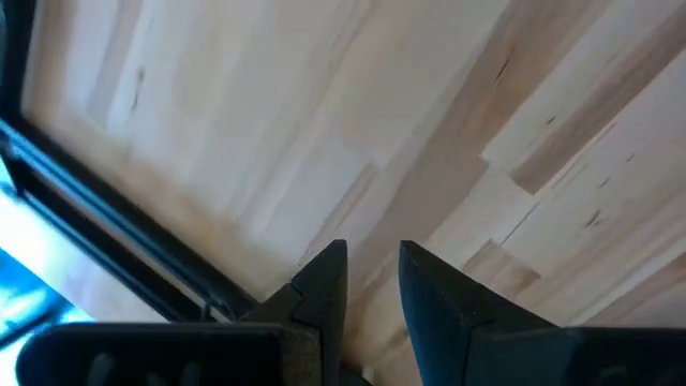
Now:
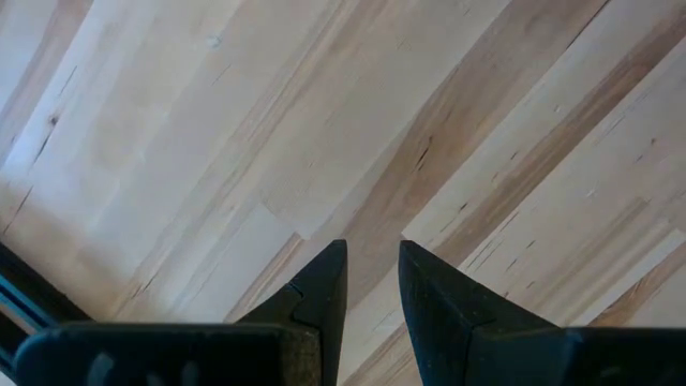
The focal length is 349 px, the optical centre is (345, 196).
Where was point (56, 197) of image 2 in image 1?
[153, 147]
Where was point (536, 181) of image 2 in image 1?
[642, 83]
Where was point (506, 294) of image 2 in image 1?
[596, 214]
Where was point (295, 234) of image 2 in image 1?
[370, 163]
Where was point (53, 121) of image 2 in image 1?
[140, 77]
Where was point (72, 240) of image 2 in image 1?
[171, 184]
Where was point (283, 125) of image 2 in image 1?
[351, 53]
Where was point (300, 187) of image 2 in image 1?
[372, 115]
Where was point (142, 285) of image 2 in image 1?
[232, 220]
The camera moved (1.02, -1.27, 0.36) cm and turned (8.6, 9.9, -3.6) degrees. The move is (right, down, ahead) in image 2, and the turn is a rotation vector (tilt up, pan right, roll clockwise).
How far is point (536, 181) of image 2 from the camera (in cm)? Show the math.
In image 1: (642, 83)
Lens distortion: small
Without the rotation = (642, 83) rotated by (-8.6, -9.9, 3.6) degrees = (548, 162)
Shift in y = 162 - 181 = -19 px
Pixels from centre = 162 - 196 = -34 px
Depth = (focal length · move down - pixels from centre · move ahead) / shift = (349 · (-1.27) - (-34) · 0.36) / (-19) = (-443.23 - (-12.24)) / (-19) = -430.99 / (-19) = 22.7 cm
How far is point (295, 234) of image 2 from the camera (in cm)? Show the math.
In image 1: (370, 163)
Lens distortion: small
Without the rotation = (370, 163) rotated by (-8.6, -9.9, 3.6) degrees = (310, 215)
Shift in y = 215 - 234 = -19 px
Pixels from centre = 215 - 196 = 19 px
Depth = (focal length · move down - pixels from centre · move ahead) / shift = (349 · (-1.27) - 19 · 0.36) / (-19) = (-443.23 - 6.84) / (-19) = -450.07 / (-19) = 23.7 cm
